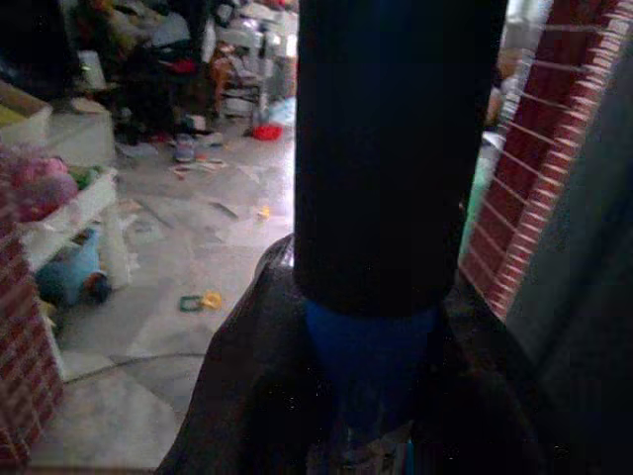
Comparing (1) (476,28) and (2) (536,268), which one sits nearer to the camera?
(1) (476,28)

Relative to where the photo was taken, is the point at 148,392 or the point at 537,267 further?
the point at 148,392

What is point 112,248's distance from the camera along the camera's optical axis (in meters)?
1.276

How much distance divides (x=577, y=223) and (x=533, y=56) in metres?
0.282

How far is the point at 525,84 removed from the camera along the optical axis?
26.76 inches

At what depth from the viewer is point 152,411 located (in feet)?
3.185

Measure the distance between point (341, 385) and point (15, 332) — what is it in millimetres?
920

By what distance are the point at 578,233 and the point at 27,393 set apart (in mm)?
1050

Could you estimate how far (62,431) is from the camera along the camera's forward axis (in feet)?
2.945

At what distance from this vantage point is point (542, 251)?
2.093ft

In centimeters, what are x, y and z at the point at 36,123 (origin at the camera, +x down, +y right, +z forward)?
(-29.1, -75.1, 107.8)

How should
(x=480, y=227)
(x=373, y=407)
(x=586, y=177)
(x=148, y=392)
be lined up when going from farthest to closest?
(x=148, y=392)
(x=480, y=227)
(x=586, y=177)
(x=373, y=407)

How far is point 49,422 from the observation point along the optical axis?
0.901 meters

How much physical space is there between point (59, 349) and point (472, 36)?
4.234 feet

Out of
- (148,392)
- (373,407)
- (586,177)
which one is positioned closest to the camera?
(373,407)

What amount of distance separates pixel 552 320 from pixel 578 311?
0.044 m

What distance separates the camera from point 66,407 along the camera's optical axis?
3.111 feet

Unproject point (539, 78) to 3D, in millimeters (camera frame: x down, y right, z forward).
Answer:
(-245, 352, 645)

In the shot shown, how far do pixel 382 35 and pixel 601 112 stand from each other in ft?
1.955

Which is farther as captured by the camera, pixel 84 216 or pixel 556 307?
pixel 84 216

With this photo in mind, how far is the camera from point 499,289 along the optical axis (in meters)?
0.706

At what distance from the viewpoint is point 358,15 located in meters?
0.072

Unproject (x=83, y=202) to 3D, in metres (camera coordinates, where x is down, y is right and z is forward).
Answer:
(-0.078, -0.608, 1.047)
